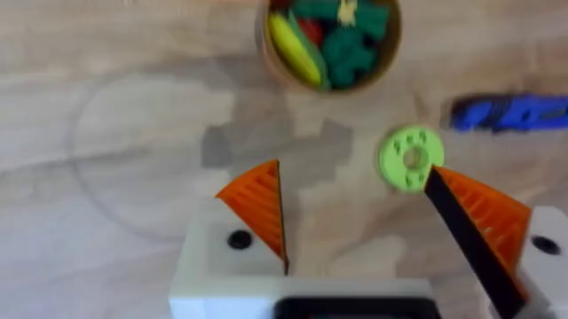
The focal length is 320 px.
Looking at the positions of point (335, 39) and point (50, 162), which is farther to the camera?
point (50, 162)

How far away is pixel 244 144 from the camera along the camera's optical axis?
0.40m

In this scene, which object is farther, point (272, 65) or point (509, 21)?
point (509, 21)

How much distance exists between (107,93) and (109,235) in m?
0.17

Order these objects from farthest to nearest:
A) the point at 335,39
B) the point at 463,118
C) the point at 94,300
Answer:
the point at 463,118 → the point at 94,300 → the point at 335,39

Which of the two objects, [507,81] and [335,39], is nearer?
[335,39]

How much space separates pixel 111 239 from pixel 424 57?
1.526 ft

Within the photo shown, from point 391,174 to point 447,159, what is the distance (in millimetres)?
100

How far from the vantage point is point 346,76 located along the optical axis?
0.34 m

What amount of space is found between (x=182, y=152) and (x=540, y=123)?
1.552ft

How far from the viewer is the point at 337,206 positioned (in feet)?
1.44

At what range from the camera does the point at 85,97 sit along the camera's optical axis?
0.36 meters

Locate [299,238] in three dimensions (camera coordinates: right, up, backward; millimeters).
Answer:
(24, -103, -436)

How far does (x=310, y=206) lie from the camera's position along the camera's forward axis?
17.00 inches

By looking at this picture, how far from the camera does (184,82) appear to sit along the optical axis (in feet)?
1.25

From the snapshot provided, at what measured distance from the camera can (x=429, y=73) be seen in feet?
1.44

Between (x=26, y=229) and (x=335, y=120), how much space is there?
1.279 feet

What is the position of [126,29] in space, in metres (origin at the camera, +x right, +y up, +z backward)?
(-0.173, 0.149, -0.362)

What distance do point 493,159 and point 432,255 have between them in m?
0.17

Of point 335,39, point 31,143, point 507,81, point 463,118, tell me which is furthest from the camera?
point 507,81

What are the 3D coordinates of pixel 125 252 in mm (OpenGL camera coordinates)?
(-191, -111, -395)

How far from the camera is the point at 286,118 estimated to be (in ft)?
1.34

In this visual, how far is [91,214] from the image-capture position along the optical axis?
38.1 cm
